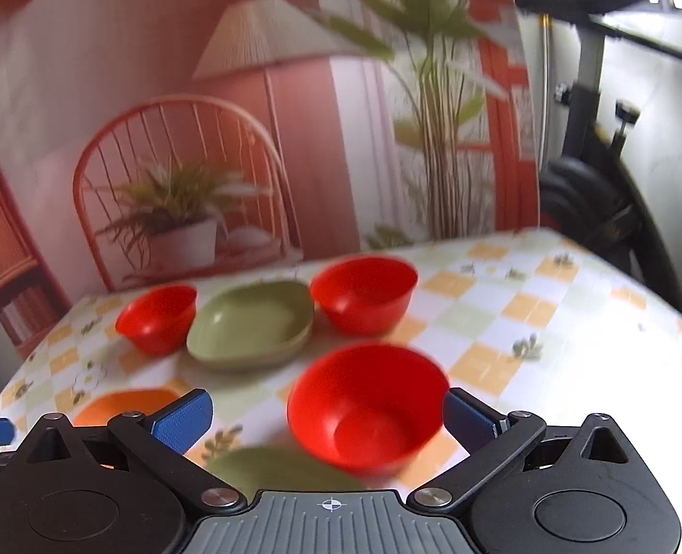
Question: which one closer to camera, pixel x=350, y=33 or pixel x=554, y=386?
Answer: pixel x=554, y=386

Question: Is pixel x=505, y=251 more remote from the camera than pixel x=622, y=364? (yes/no)
Answer: yes

Question: Report the depth value at pixel x=361, y=219. Measure in millimeters.
Answer: 700

Question: What's the distance from my viewpoint to pixel x=448, y=261? Measure in millimeters.
Answer: 521

Question: Distance, pixel x=350, y=33 to pixel x=622, y=364? Measure in millimeters.
Answer: 621

Question: Depth estimate for pixel x=529, y=299, please. Measure in millimeters.
Answer: 411

Question: What's the straight distance from pixel x=505, y=251 over to pixel x=448, y=261? Measure in millimeters.
Answer: 100

